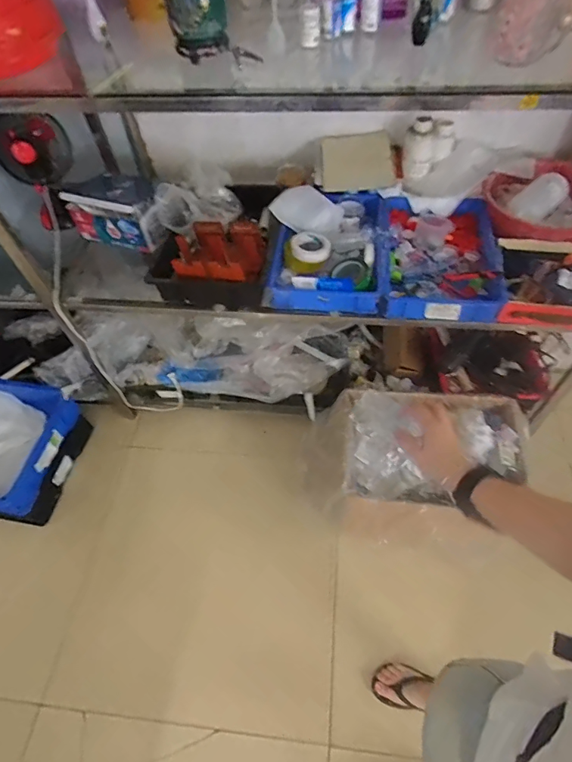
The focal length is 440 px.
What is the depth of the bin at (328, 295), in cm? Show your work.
Endpoints: (347, 195), (347, 315)
True size ~ 32.3 cm
Apparent size = 315 - 195 = 120 px
Distance = focal length * true size / apparent size = 440 * 32.3 / 120 = 118.4 cm
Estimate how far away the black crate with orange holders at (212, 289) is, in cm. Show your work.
Endpoints: (145, 276), (263, 275)
True size ~ 32.4 cm
Apparent size = sqrt((263 - 145)**2 + (276 - 275)**2) = 118 px
Distance = focal length * true size / apparent size = 440 * 32.4 / 118 = 120.8 cm
